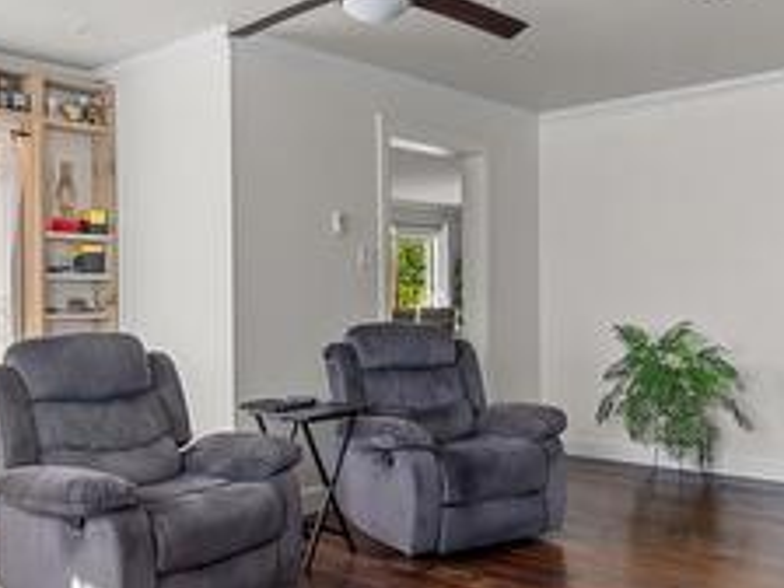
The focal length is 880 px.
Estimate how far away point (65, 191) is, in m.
4.902
